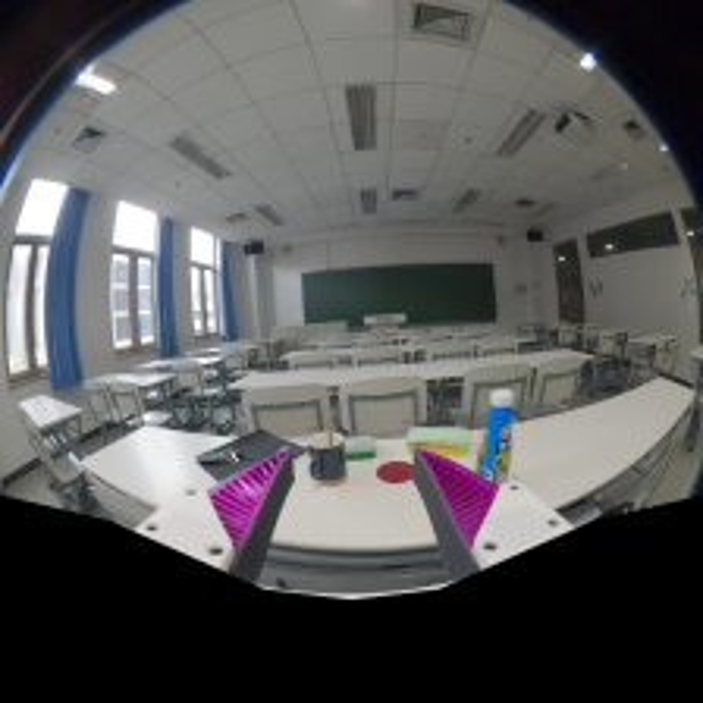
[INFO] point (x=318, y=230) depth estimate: 5.71 m
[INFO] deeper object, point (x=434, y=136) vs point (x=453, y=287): Point (x=453, y=287)
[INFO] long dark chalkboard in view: Yep
